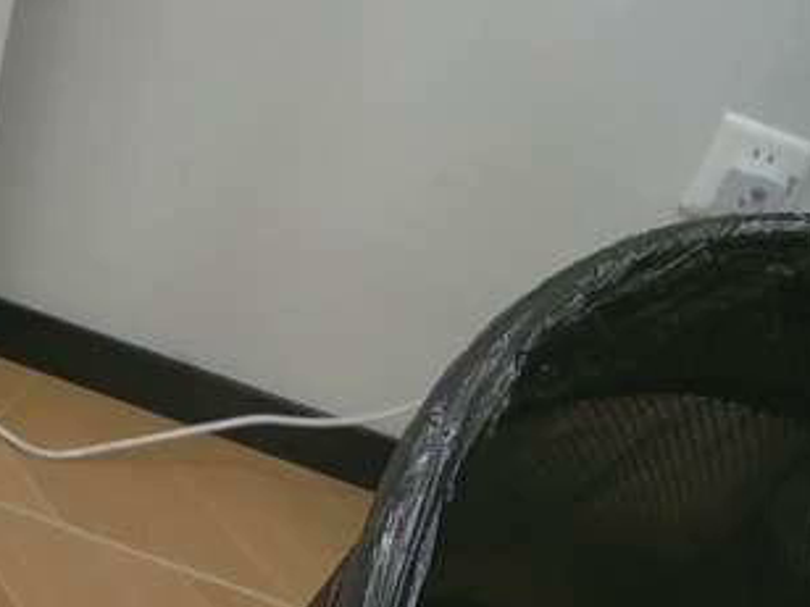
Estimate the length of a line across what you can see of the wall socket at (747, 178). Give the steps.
Real size ≈ 8.1 cm
Endpoints: (705, 157), (795, 202)
Size in the image = √((795 - 705)² + (202 - 157)²) = 101 px
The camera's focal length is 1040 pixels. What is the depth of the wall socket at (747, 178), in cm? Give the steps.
Depth = focal length · real size / size in the image = 1040 · 8.1 / 101 = 83.4 cm
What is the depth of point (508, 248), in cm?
90.1
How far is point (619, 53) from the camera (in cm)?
82.4
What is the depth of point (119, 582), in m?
0.758
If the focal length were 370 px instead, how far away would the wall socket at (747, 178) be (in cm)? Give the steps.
Depth = focal length · real size / size in the image = 370 · 8.1 / 101 = 29.7 cm
